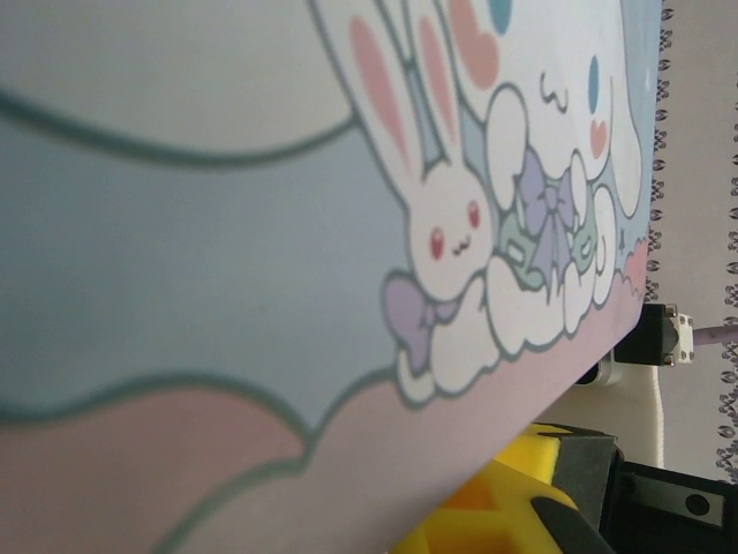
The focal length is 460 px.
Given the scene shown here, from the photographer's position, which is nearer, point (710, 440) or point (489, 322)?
point (489, 322)

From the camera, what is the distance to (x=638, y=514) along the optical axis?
0.467 ft

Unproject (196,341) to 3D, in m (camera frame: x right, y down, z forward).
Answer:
(-0.014, 0.005, 0.038)

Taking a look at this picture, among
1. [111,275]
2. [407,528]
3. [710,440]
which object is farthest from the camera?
[710,440]

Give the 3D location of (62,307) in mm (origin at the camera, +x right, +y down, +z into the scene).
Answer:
(-21, 2, 31)

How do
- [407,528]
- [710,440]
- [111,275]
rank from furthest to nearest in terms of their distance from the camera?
[710,440] → [407,528] → [111,275]

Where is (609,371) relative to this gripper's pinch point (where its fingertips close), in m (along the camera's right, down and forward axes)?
(0.090, -0.001, 0.071)

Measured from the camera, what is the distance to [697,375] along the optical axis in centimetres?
50.4

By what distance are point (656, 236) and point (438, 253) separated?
22.96 inches

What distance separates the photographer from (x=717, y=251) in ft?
1.637

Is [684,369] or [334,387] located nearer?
[334,387]

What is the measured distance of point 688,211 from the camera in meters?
0.514

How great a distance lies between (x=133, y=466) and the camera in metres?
0.035

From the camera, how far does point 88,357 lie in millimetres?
32

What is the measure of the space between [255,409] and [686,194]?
62.0 cm

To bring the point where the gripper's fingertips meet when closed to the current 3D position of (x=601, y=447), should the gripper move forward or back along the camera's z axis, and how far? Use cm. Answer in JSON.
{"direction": "forward", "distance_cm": 3.5}

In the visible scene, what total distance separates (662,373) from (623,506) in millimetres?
459

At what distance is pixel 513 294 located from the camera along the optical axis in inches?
2.82

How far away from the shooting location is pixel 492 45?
0.062 m

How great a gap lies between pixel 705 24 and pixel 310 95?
2.208 ft

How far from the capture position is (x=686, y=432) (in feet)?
1.664

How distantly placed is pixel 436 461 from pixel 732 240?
1.938ft

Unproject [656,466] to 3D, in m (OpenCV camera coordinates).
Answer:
(0.100, 0.063, 0.151)

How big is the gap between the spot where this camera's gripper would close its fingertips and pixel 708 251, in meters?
0.569

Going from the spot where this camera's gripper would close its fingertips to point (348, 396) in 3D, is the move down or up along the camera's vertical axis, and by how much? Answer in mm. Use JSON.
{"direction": "up", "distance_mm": 22}

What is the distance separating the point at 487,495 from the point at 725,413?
1.911 feet

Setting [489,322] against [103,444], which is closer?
[103,444]
